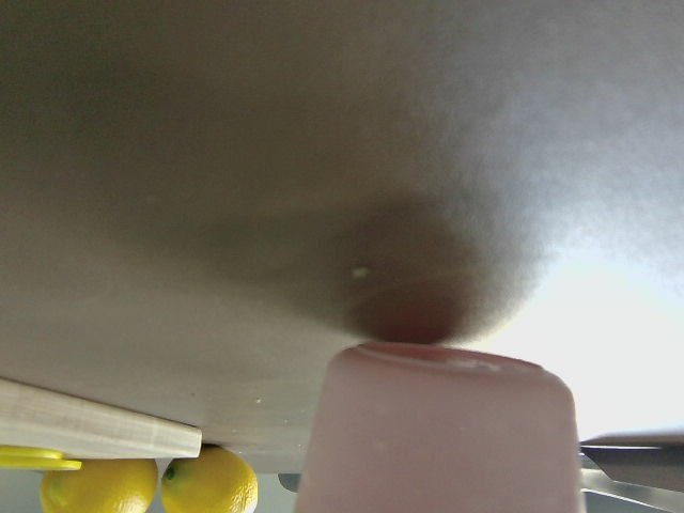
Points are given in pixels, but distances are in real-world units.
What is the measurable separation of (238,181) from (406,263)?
0.124 ft

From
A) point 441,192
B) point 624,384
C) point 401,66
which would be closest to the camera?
point 401,66

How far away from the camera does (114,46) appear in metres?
0.049

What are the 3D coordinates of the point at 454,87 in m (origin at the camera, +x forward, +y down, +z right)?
(0.054, -0.018, 0.012)

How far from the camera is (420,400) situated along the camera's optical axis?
93mm

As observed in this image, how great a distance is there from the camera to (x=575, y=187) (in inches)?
2.79

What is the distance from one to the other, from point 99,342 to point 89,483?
0.766ft

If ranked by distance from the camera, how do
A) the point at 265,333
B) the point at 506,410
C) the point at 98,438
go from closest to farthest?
1. the point at 506,410
2. the point at 265,333
3. the point at 98,438

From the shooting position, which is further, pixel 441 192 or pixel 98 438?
pixel 98 438

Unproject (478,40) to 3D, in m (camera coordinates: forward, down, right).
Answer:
(0.048, -0.021, 0.013)

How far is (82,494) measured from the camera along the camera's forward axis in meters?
0.314

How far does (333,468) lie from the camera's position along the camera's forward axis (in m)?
0.097

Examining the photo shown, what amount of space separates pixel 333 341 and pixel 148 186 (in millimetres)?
80

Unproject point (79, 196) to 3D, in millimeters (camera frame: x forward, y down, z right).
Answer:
(74, -9, -40)

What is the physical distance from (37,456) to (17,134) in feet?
0.872

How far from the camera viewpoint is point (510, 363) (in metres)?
0.102

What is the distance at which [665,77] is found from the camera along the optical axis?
52 mm

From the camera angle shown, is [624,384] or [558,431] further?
[624,384]

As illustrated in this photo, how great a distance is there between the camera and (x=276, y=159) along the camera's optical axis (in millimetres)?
66

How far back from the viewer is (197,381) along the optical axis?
0.614 feet

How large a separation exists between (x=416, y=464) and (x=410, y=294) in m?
0.034

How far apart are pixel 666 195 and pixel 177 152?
0.070m
